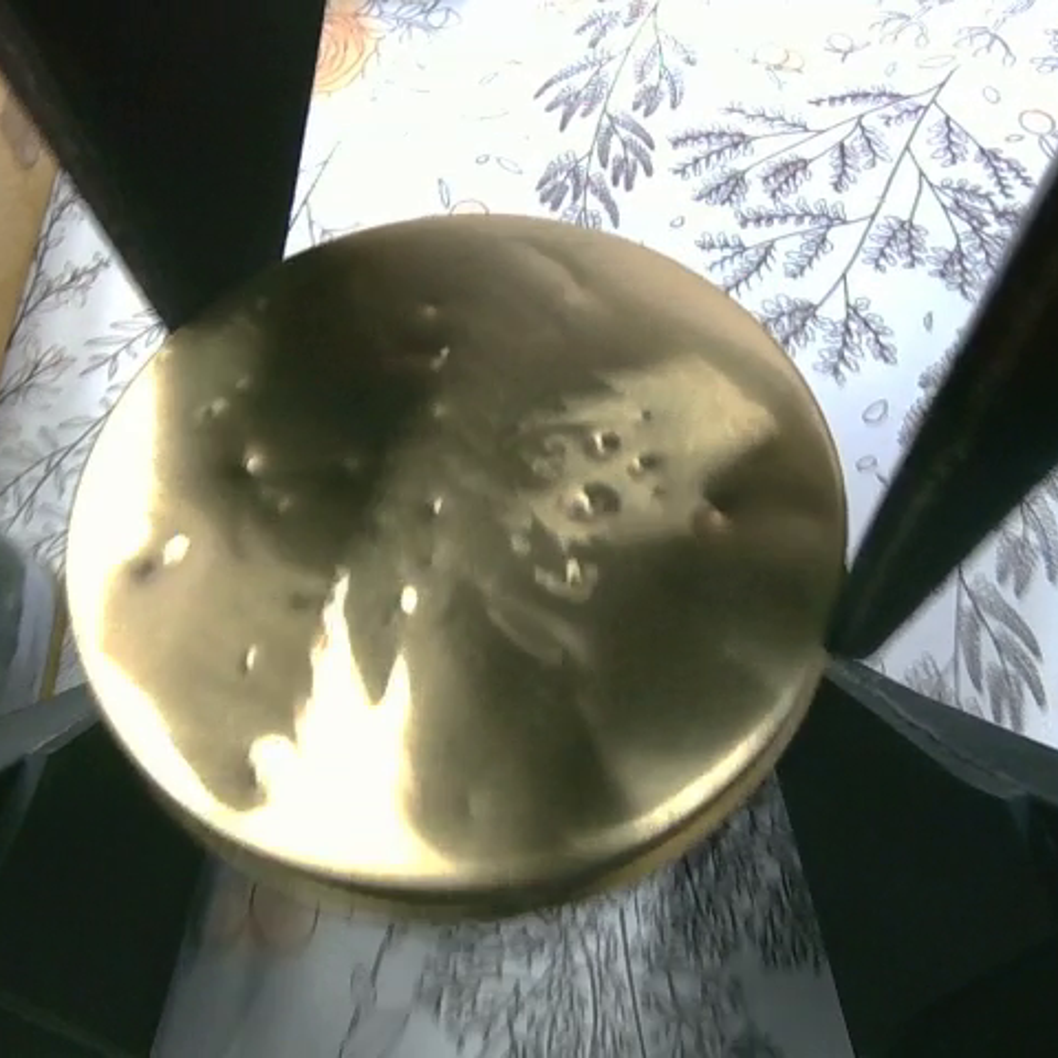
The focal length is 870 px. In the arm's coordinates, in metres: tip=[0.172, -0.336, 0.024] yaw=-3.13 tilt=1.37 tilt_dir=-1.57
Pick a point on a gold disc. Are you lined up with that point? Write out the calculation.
Gold disc: pixel (455, 552)
Going straight down, the gripper lands at: (501, 641)
Gap right in the picture: about -0.005 m
Gap up in the picture: about -0.015 m, ignoring height (the point only appears above the landing spot because of the viewpoint)
Picture right, in the arm's axes = (cos(yaw), sin(yaw)) = (cos(-3.13), sin(-3.13)) = (-1.000, -0.012)
Picture up, in the arm's axes = (-sin(yaw), cos(yaw)) = (0.012, -1.000)
Move = gap right * picture right + gap up * picture up = -0.005 * (-1.000, -0.012) + (-0.015) * (0.012, -1.000) = (0.005, 0.015) m
New position = tip + move = (0.172, -0.336) + (0.005, 0.015) = (0.177, -0.321) m
Length of the move = sqrt(0.005^2 + 0.015^2) = 0.016 m
Lined up (within 0.02 m)? 0.016 < 0.02, so yes
